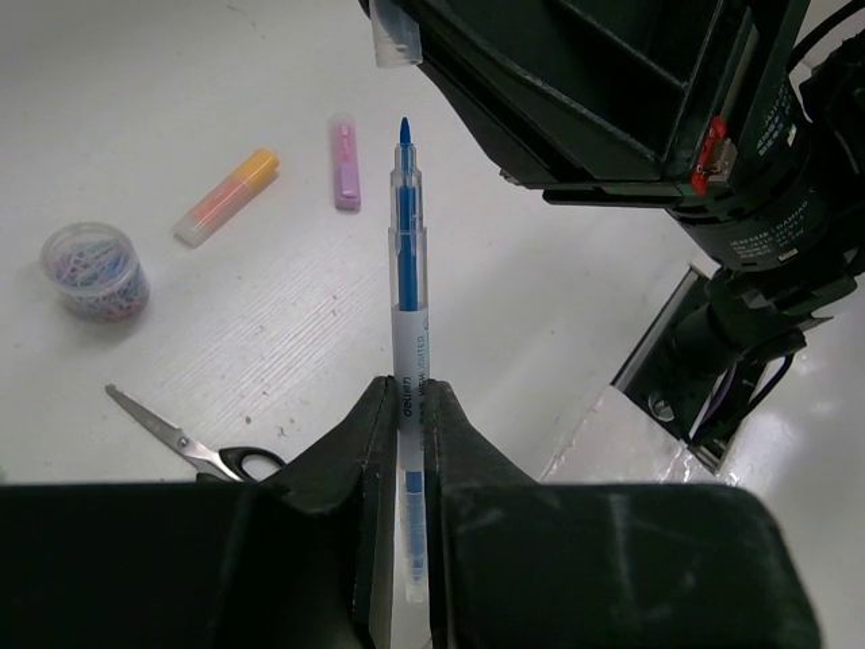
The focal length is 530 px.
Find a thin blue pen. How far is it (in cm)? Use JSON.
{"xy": [406, 271], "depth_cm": 12.7}
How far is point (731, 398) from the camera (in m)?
0.529
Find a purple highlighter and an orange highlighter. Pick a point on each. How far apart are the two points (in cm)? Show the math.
Purple highlighter: pixel (348, 162), depth ≈ 51.9 cm
Orange highlighter: pixel (226, 198), depth ≈ 46.5 cm
Offset across the image ≈ 11.0 cm
Depth offset = 51.9 − 46.5 = 5.4 cm
Total distance = √(offset across the image² + depth offset²) = √(11.0² + 5.4²) = 12.3 cm
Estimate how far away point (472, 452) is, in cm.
9.1
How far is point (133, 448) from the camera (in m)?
0.373
